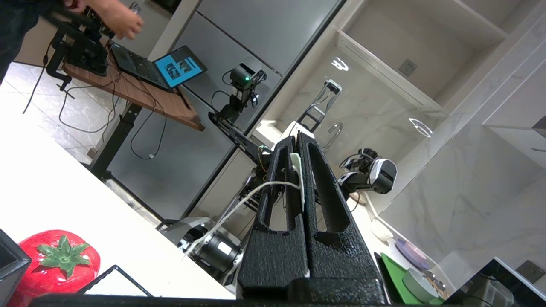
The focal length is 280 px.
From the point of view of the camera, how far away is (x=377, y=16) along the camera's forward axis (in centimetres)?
183.7

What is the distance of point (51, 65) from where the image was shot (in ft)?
3.13

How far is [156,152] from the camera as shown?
1638 mm

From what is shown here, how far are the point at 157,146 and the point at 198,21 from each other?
2.537ft

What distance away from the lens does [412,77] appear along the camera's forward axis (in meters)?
1.83

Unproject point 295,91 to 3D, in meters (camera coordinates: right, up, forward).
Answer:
(0.133, 0.427, 1.816)

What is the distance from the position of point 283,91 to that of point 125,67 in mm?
789

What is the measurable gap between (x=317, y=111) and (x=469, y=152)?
758 mm

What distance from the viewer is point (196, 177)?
1.60m

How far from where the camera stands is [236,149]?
5.025 ft

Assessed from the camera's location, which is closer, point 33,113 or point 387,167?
point 387,167

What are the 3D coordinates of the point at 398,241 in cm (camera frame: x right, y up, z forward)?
(60.5, -41.8, 135.4)

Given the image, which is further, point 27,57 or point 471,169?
point 27,57

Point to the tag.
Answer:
(295,160)

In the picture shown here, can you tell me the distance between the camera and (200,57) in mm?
1579

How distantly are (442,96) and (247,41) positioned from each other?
1252 mm

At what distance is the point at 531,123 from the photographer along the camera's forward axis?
1.07m

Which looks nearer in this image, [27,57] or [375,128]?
[375,128]
